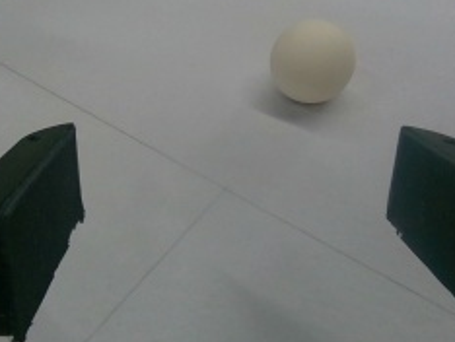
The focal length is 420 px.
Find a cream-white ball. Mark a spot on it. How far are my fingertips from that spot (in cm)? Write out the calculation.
Where the fingertips would meet: at (228, 162), depth ≈ 11.2 cm
Cream-white ball: at (312, 55), depth ≈ 18.7 cm
Forward = object depth − fingertip depth = 18.7 − 11.2 = 7.5 cm
Right of the fingertips ≈ 4.3 cm
Down from the fingertips ≈ -4.2 cm
Distance = √(forward² + right² + down²) = √(7.5² + 4.3² + (-4.2)²) = 9.6 cm
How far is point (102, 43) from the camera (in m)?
0.27
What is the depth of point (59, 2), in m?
0.31
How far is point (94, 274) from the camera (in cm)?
15.2
